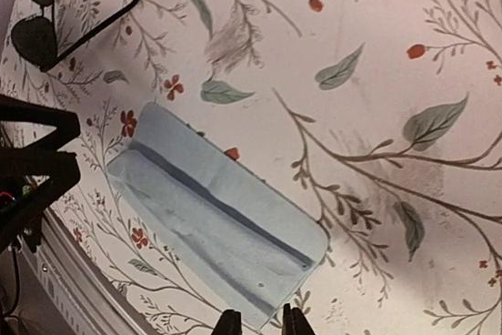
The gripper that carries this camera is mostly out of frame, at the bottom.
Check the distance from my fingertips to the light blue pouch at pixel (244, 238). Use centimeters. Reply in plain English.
The distance from the fingertips to the light blue pouch is 6.5 cm.
